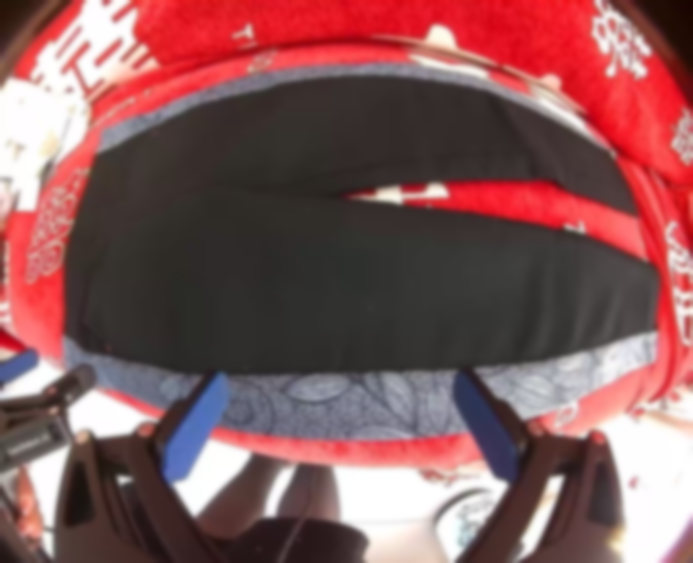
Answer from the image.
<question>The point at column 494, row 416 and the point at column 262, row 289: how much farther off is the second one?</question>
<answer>10.5 centimetres</answer>
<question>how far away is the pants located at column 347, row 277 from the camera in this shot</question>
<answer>17.8 centimetres</answer>
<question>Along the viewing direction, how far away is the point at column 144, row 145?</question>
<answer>22.1 centimetres</answer>
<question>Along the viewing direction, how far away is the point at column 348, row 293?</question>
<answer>17.8 centimetres</answer>
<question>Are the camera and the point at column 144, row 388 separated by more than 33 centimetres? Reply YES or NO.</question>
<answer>NO</answer>
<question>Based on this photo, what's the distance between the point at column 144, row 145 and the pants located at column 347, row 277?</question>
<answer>29.8 centimetres</answer>
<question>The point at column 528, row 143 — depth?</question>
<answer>18.8 centimetres</answer>
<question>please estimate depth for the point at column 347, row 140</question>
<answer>19.7 centimetres</answer>
